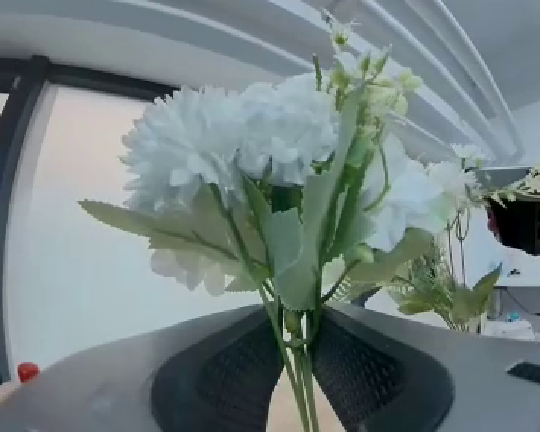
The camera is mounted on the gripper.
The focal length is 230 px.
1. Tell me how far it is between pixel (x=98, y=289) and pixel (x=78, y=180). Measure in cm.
39.5
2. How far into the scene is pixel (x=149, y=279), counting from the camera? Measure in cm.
80.5
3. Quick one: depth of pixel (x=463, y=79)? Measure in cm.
82.3
